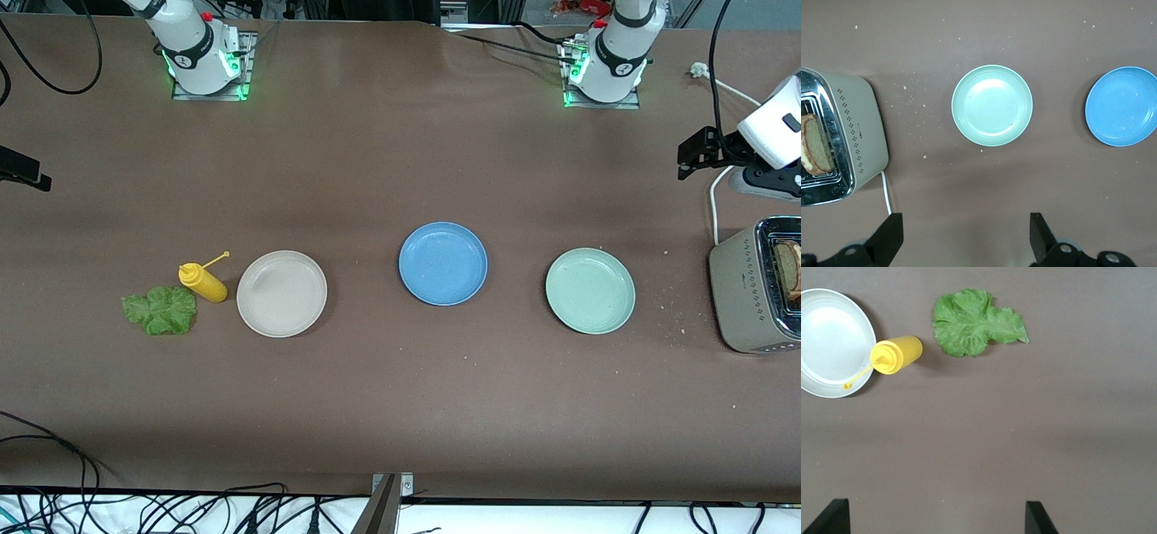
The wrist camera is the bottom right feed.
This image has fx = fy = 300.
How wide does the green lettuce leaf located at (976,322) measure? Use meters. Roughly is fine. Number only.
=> 0.14
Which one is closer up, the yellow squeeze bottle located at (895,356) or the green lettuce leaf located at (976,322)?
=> yellow squeeze bottle
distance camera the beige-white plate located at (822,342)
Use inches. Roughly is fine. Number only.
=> 22
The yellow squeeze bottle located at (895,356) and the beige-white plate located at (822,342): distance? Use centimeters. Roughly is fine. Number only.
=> 24
